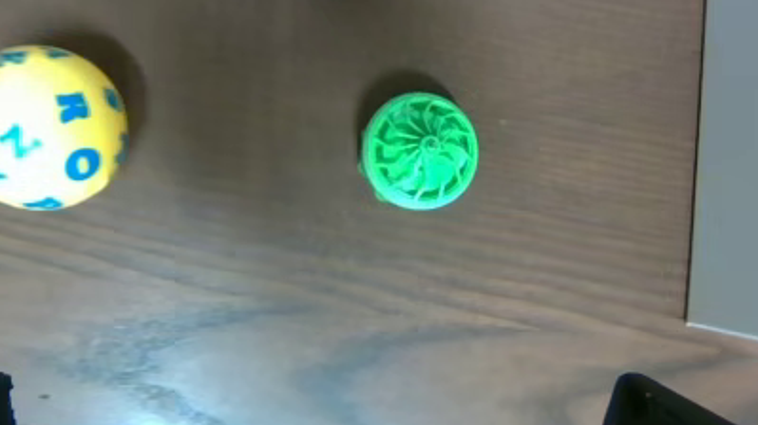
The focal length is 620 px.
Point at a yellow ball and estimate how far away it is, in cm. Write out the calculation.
Position in the image: (37, 133)
Edges: (37, 46), (37, 209)
Size in the image = 209 - 46 = 163 px
True size ≈ 6.1 cm
Distance from the camera = focal length · true size / size in the image = 620 · 6.1 / 163 = 23.2 cm
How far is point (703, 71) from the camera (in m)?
0.311
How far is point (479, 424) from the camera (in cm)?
29.2
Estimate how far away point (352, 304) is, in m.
0.289
